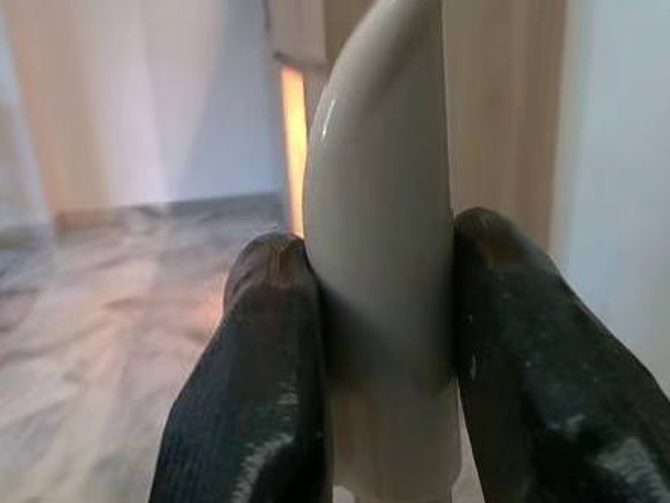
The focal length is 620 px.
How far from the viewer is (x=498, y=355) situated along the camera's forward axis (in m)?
0.07

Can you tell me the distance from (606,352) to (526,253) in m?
0.02

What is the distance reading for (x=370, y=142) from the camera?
7.4cm

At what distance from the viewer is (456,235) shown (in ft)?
0.29

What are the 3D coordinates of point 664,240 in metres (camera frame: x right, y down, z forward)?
(0.492, -0.017, 0.922)

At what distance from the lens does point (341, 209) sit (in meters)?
0.08

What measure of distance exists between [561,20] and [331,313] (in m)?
1.18

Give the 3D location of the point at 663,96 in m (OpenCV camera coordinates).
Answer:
(0.472, -0.222, 0.897)

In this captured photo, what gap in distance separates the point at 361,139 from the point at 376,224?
0.035ft

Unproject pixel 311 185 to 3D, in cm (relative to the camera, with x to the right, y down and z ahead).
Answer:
(-0.3, -0.9, 8.1)

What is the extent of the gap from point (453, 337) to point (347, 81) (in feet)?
0.13

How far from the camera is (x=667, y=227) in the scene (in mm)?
913

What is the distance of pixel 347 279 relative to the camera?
0.08 meters

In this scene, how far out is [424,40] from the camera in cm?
7.1

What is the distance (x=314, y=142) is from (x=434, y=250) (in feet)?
0.07

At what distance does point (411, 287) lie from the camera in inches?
3.19

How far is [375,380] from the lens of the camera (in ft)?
0.28
